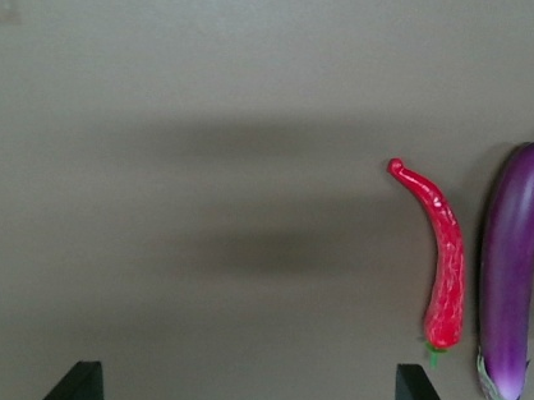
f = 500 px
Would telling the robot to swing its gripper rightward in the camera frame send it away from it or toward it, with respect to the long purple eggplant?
toward it
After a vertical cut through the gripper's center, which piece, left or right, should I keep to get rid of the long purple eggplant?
left
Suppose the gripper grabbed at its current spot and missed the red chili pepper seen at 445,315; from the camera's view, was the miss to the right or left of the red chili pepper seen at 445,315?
left
